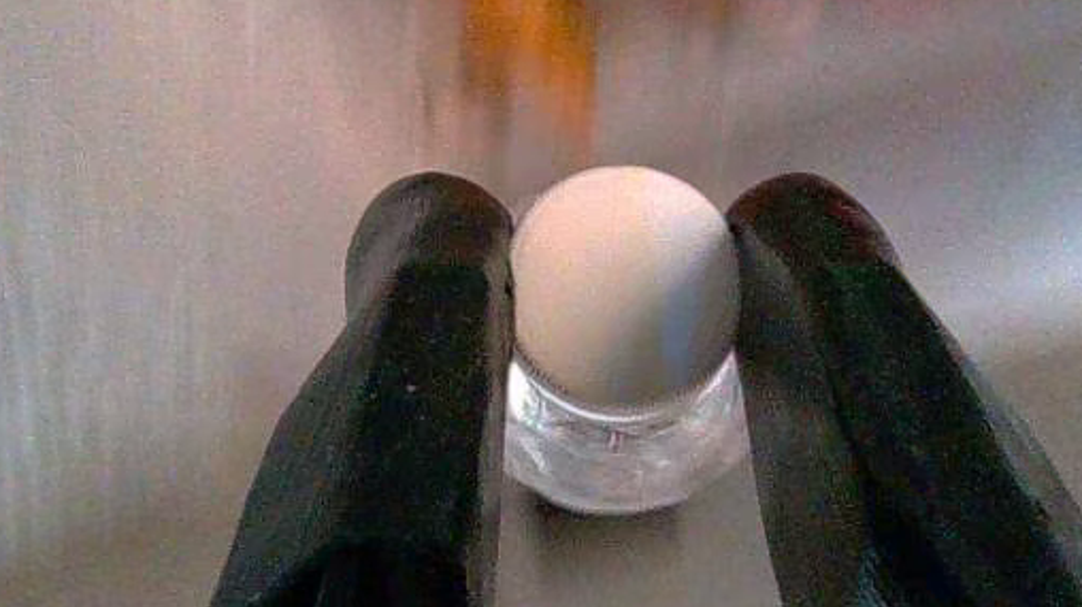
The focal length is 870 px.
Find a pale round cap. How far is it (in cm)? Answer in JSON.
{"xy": [625, 256], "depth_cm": 9.6}
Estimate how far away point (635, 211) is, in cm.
9.8
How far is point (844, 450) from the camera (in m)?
0.063
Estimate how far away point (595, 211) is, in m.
0.098
